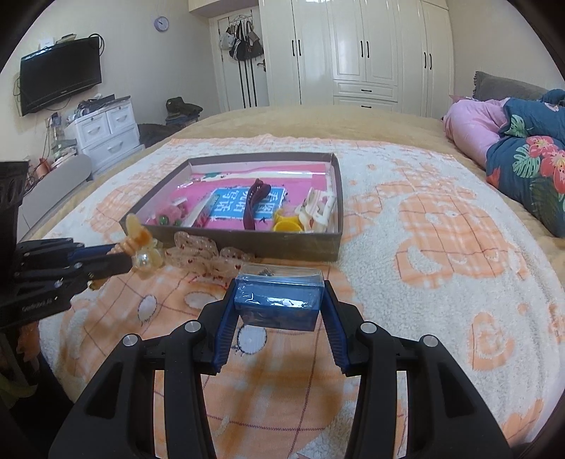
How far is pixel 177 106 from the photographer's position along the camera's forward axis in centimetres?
193.6

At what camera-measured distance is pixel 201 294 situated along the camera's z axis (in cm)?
19.8

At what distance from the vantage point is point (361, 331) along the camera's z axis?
0.236 ft

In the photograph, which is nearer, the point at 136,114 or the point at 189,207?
the point at 189,207

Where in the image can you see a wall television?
[60, 74]

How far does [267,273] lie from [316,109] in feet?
4.290

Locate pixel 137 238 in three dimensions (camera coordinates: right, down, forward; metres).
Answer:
(-0.117, 0.005, 0.149)

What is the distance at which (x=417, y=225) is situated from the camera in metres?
0.248

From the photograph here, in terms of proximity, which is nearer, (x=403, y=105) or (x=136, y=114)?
(x=136, y=114)

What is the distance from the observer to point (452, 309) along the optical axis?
0.474ft

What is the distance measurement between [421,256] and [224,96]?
3.608 m

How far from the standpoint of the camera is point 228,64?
251.2 centimetres

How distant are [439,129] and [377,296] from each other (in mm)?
1314

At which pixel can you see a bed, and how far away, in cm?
(441,219), 25.4 cm

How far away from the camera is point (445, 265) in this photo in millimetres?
189

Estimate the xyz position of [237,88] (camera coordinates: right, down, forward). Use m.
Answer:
(-0.654, -2.212, 2.759)

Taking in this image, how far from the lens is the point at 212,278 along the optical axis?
0.702 feet

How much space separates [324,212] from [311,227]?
0.97 inches

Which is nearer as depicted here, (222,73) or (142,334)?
(142,334)
